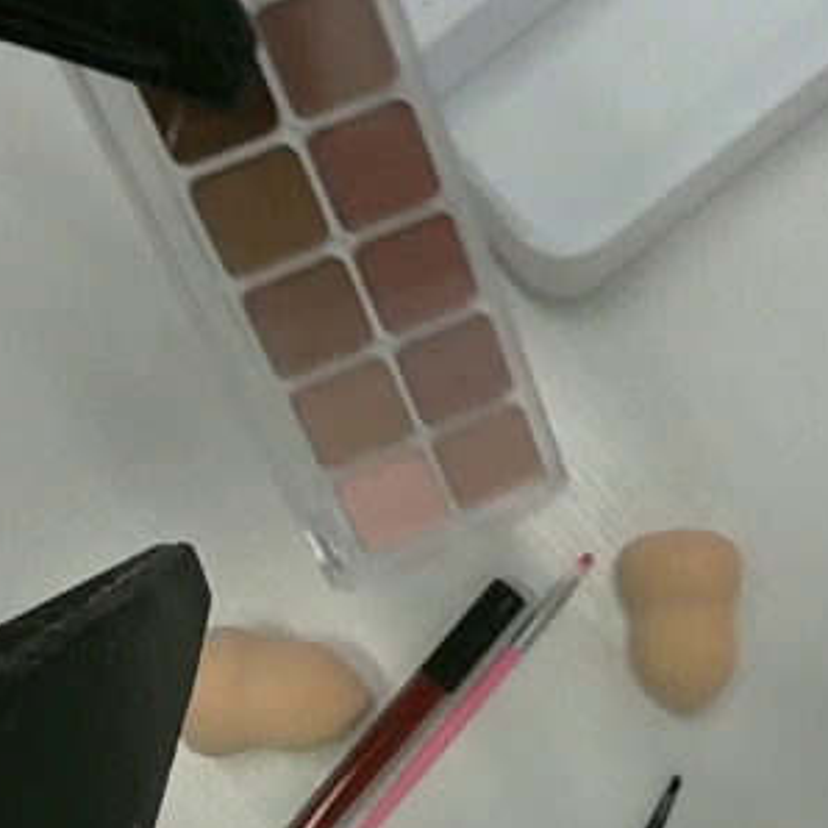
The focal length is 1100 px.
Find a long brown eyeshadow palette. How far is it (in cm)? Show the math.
Position in the image: (307, 218)
Edge pixels: (158, 252), (450, 145)
Apparent span = √((450 - 158)² + (252 - 145)²) = 311 px
Real span ≈ 5.2 cm
Distance = focal length · real span / apparent span = 1100 · 5.2 / 311 = 18.4 cm
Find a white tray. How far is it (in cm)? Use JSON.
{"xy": [715, 37], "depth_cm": 39.4}
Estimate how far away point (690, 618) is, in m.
0.323
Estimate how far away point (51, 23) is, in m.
0.149
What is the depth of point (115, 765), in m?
0.118
